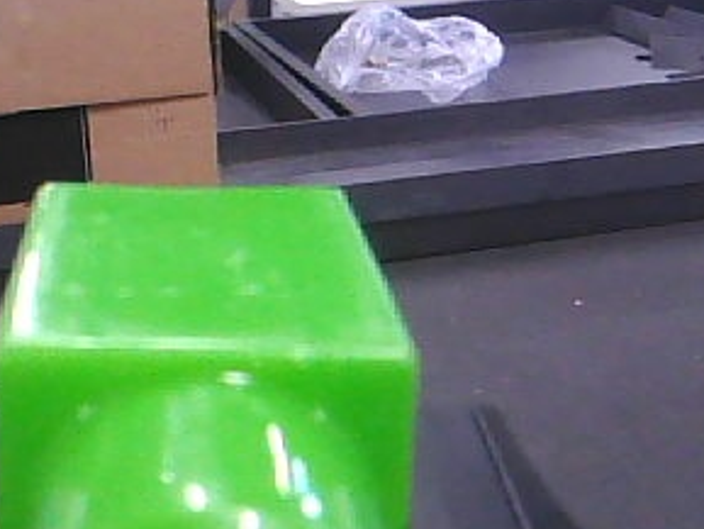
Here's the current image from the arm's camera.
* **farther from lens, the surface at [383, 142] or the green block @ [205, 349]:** the surface at [383, 142]
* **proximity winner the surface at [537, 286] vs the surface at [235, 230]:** the surface at [235, 230]
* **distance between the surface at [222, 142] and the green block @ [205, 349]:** 111.6 centimetres
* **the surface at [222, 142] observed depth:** 118.8 centimetres
